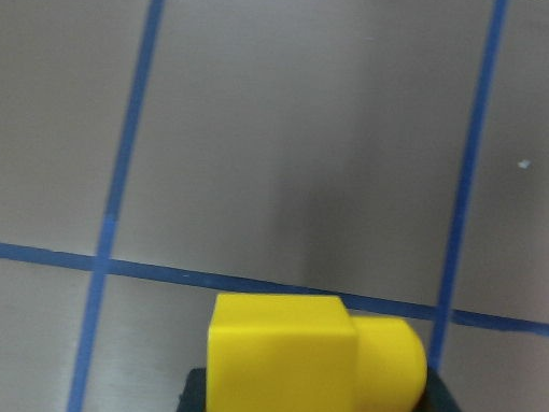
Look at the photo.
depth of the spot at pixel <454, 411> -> approximately 125 millimeters
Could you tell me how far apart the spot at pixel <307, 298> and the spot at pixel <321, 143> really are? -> approximately 216 millimeters
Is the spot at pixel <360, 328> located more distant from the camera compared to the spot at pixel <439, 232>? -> no
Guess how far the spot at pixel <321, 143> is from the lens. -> approximately 350 millimeters
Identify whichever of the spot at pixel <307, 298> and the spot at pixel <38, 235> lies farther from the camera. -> the spot at pixel <38, 235>
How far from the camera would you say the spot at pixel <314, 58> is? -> approximately 351 millimeters
